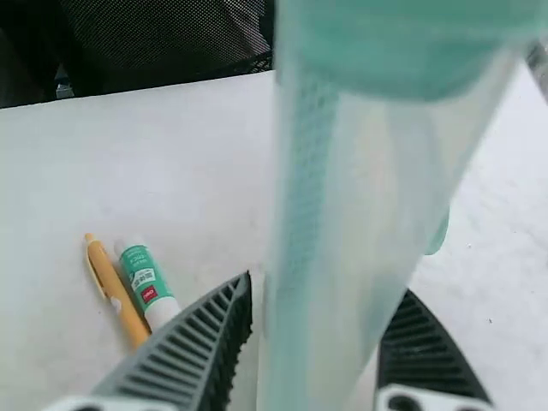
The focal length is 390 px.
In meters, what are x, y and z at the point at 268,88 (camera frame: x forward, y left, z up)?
(0.430, 0.007, 0.133)

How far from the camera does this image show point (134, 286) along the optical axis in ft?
0.821

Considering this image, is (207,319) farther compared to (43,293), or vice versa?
(43,293)

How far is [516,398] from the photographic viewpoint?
0.199 metres

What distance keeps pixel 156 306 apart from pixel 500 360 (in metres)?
0.200

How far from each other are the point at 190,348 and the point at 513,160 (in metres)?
0.327

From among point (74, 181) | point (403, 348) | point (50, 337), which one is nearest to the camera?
point (403, 348)

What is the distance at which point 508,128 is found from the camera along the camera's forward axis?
0.353 m

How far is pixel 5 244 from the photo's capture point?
0.302 meters

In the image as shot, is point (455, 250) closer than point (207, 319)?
No

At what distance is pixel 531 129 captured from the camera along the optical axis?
1.146 feet

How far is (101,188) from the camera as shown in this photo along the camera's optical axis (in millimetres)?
338

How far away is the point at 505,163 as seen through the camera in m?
0.322

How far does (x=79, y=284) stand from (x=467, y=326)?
0.253 m

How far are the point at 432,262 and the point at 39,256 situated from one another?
28.4 centimetres

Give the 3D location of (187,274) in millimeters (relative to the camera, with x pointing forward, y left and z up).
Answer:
(268, 61, -46)

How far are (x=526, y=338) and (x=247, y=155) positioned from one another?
9.71 inches

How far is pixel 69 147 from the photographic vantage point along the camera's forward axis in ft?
1.255

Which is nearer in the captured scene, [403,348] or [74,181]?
[403,348]

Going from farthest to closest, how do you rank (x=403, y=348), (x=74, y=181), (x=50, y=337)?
(x=74, y=181)
(x=50, y=337)
(x=403, y=348)

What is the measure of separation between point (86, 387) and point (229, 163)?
0.663 feet

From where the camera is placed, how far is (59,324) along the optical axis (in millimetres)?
250

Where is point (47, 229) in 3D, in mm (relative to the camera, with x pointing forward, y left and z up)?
(310, 181, -16)
